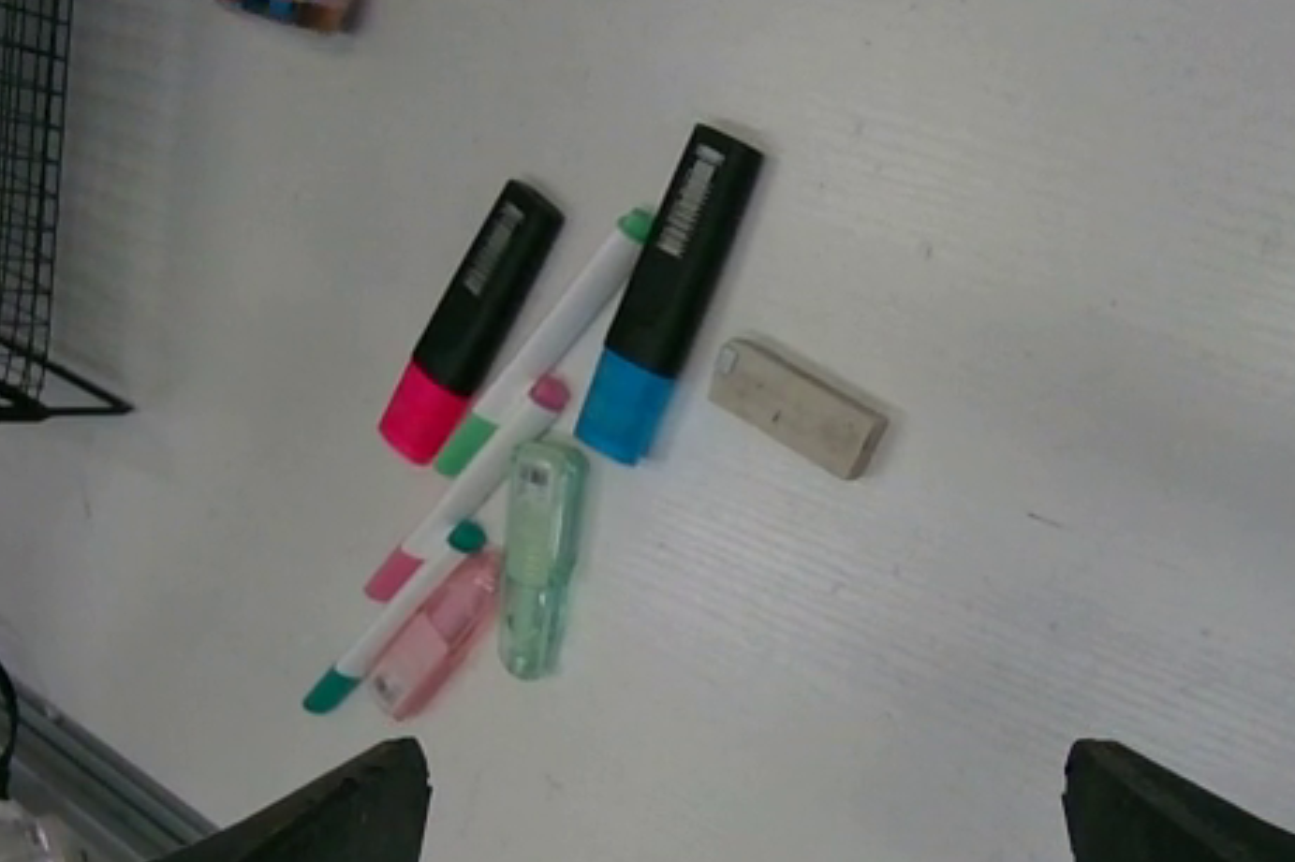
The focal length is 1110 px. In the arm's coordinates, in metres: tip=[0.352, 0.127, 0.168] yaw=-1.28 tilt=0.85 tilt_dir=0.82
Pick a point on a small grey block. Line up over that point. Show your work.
Small grey block: pixel (807, 411)
Spot straight below the gripper: (1066, 601)
Gap right in the picture ≈ -0.073 m
Gap up in the picture ≈ 0.052 m
Picture right, in the arm's axes = (cos(yaw), sin(yaw)) = (cos(-1.28), sin(-1.28)) = (0.287, -0.958)
Picture up, in the arm's axes = (-sin(yaw), cos(yaw)) = (0.958, 0.287)
Move = gap right * picture right + gap up * picture up = -0.073 * (0.287, -0.958) + 0.052 * (0.958, 0.287) = (0.029, 0.085) m
Target = tip + move = (0.352, 0.127) + (0.029, 0.085) = (0.381, 0.212) m
Length of the move = sqrt(0.029^2 + 0.085^2) = 0.090 m
Lined up before the move (within 0.02 m)? 0.090 >= 0.02, so no
